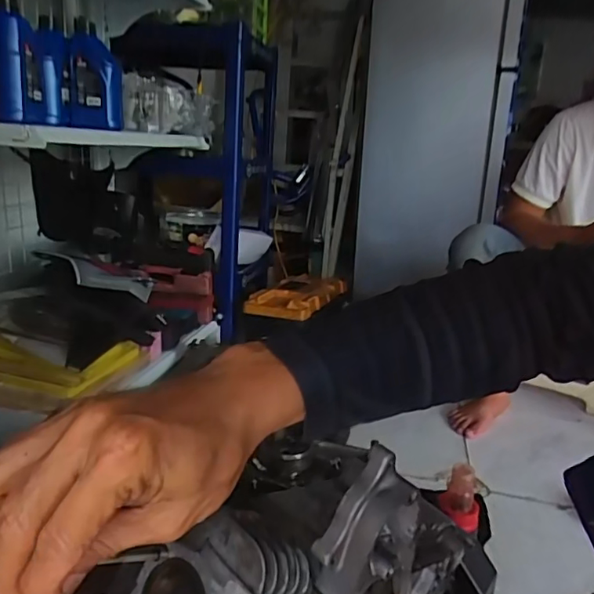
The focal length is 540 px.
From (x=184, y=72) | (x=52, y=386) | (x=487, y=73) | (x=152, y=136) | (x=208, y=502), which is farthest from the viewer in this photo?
(x=487, y=73)

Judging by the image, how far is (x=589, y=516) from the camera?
45.5cm

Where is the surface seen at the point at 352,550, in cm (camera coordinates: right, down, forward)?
(3.5, 16.1, 34.3)

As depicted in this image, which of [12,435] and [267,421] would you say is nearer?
[267,421]

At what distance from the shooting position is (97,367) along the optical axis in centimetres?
108.0

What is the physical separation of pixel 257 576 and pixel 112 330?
0.879m

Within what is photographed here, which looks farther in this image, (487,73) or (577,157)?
(487,73)

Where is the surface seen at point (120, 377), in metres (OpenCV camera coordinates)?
(-0.385, 0.175, 1.178)

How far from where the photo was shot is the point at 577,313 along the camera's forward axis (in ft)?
1.095

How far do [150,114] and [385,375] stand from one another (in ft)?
3.792

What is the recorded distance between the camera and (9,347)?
106.0 centimetres

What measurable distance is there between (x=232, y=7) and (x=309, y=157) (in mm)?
822

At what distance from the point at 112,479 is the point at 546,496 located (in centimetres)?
106.9

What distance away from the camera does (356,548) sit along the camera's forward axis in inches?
13.45

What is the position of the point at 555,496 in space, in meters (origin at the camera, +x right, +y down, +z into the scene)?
(0.507, 0.392, 1.061)

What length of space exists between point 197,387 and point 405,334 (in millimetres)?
125

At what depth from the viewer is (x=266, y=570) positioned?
30.6cm

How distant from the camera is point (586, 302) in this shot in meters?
0.330

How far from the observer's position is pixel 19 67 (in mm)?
979

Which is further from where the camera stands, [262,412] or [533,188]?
[533,188]

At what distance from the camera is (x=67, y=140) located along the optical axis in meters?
0.971

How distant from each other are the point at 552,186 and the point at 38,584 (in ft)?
4.504

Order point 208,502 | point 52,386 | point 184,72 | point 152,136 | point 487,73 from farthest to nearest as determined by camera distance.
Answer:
point 487,73 > point 184,72 > point 152,136 > point 52,386 > point 208,502
